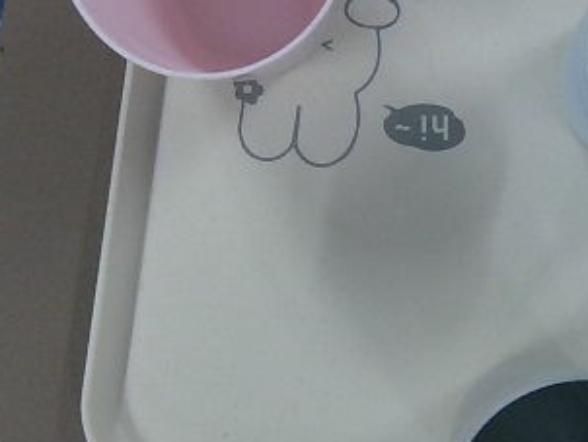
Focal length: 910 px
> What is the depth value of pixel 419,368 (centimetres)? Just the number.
31.6
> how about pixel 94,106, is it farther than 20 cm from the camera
Yes
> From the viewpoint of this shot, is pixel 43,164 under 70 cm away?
Yes
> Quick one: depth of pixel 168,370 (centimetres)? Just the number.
32.5
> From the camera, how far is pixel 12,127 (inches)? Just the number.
13.0
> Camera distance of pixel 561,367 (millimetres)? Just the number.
312
